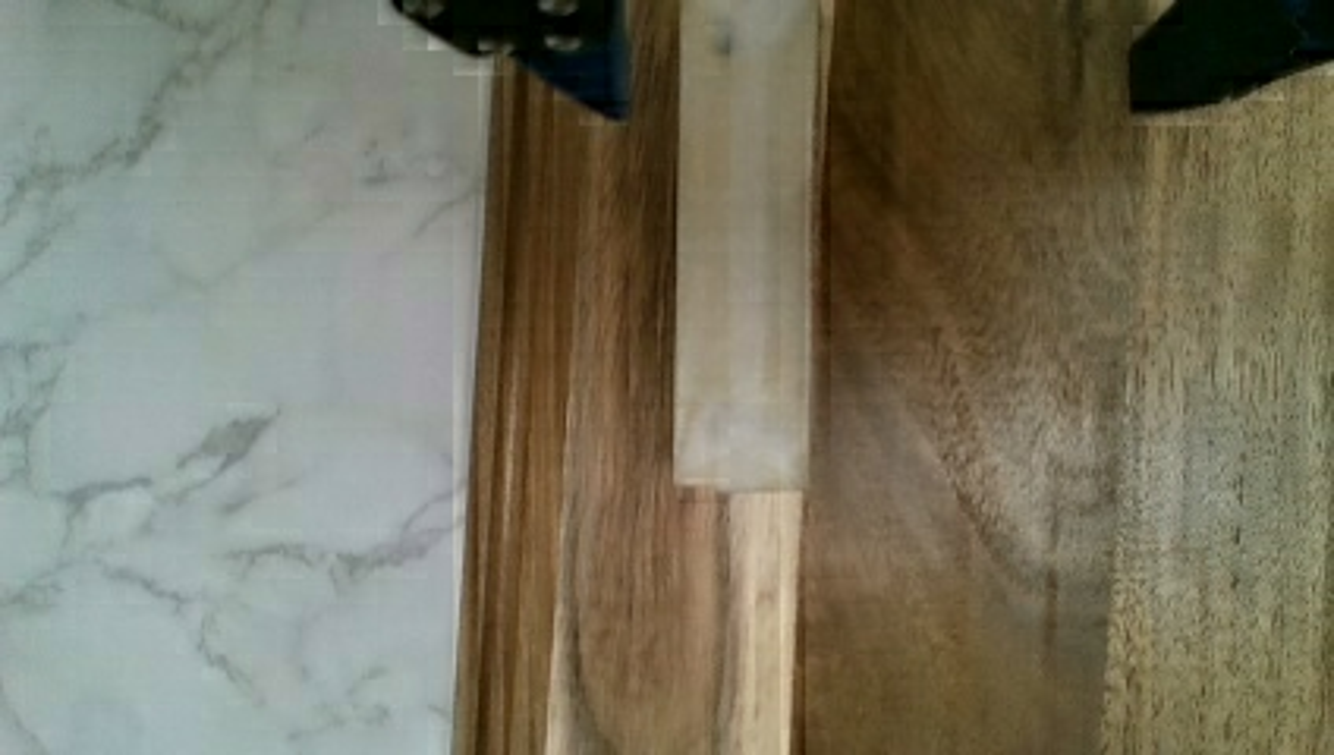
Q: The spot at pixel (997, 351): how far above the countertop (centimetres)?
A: 1.5 centimeters.
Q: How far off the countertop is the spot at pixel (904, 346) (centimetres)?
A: 1.6 centimeters.
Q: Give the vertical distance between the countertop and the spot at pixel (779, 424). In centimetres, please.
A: 4.5 centimeters.
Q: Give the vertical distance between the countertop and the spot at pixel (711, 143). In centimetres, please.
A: 4.6 centimeters.
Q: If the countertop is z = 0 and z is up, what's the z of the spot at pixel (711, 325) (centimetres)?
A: 4.6 centimeters.
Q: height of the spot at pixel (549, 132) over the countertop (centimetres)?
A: 1.5 centimeters.
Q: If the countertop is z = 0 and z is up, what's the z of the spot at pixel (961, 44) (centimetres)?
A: 1.6 centimeters.
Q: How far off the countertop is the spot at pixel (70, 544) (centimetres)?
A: 0.0 centimeters.
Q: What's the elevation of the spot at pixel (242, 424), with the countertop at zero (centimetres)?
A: 0.0 centimeters.
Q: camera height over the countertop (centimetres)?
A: 26.2 centimeters.
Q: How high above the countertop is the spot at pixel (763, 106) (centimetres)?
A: 4.4 centimeters.
